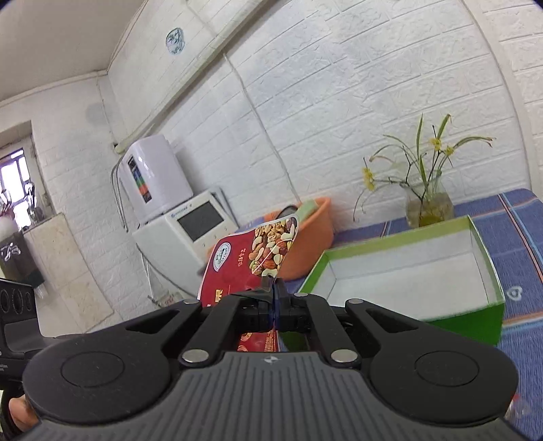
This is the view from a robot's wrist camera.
Prompt: Give the depth of pixel (420, 194) relative to the camera. [cm] A rough figure will do.
Response: about 45cm

Prompt: Determine the distance from pixel (360, 292) to pixel (377, 159). [cm] A rough figure will do.
Response: about 34cm

Prompt: Distance from camera to pixel (414, 312): does it exceed 50cm? (yes/no)
Response: no

Prompt: Depth estimate for pixel (121, 73), please. [cm] A rough figure will do.
Response: about 100cm

Prompt: Distance of pixel (368, 250) from camera < 28cm? (yes/no)
Response: no

Prompt: I wonder if pixel (360, 292) is further away from the camera than pixel (364, 94). (yes/no)
Response: no

Prompt: Work out how far pixel (420, 194) is from pixel (121, 73). [cm] A rough figure will do.
Response: about 142cm

